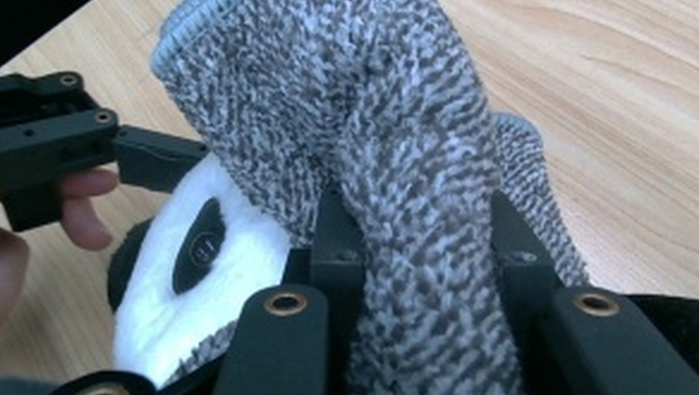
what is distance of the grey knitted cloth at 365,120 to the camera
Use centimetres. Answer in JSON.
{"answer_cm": 8.6}
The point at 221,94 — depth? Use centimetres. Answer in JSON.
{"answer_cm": 9.7}
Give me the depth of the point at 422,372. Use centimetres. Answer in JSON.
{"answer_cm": 6.8}
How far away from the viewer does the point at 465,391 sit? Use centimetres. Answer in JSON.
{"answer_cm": 6.6}
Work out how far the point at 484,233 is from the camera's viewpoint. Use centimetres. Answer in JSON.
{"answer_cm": 7.7}
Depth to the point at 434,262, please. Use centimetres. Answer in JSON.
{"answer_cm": 7.3}
